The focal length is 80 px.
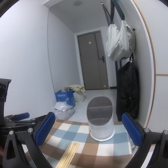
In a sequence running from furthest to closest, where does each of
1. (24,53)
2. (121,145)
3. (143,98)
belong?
(24,53), (143,98), (121,145)

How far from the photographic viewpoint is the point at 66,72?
188.8cm

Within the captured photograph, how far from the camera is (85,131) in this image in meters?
0.352

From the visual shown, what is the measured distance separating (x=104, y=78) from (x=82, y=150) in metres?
2.361

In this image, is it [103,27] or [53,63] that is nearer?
[53,63]

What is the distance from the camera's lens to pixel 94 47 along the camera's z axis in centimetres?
235.0

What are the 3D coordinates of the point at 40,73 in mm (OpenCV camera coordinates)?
(-701, -177, 1145)

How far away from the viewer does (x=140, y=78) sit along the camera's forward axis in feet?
1.319

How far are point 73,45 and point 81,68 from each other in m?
0.809

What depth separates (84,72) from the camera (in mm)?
2635

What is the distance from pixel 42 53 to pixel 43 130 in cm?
143.2

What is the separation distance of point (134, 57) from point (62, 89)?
1.493 metres

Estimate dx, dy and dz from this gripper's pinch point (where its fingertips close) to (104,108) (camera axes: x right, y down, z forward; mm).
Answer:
(72, 50, 175)

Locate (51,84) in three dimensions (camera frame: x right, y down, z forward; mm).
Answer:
(-591, -1, 1375)

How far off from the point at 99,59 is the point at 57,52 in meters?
1.335

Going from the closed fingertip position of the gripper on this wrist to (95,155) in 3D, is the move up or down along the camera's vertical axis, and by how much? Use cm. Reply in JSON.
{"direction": "down", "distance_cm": 21.2}

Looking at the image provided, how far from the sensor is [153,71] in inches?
9.71

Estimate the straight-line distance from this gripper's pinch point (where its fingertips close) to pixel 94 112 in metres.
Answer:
0.202

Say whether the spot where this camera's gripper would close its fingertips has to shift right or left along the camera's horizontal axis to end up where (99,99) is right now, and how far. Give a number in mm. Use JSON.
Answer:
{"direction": "right", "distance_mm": 59}

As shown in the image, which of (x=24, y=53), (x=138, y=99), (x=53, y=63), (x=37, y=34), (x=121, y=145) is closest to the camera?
(x=121, y=145)

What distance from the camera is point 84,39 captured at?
2394mm

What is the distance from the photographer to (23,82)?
0.834 meters

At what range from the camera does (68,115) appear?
116.3 centimetres

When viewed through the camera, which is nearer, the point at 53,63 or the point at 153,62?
the point at 153,62

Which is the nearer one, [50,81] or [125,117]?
[125,117]

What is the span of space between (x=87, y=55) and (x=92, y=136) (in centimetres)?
247.1

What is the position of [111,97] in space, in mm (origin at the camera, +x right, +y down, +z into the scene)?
(622, 308, 1754)
